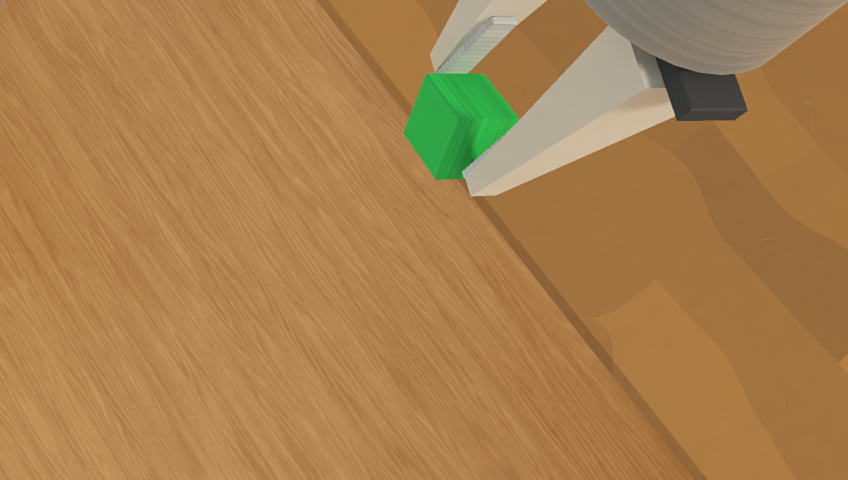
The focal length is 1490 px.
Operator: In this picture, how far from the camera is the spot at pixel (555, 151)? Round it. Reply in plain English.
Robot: Close to 39 centimetres.
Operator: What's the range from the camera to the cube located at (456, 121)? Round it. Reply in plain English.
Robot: That's 42 centimetres.
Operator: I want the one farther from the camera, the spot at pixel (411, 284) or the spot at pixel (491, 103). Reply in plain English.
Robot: Probably the spot at pixel (411, 284).
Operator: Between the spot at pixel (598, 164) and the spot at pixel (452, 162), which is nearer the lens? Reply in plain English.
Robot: That's the spot at pixel (452, 162).
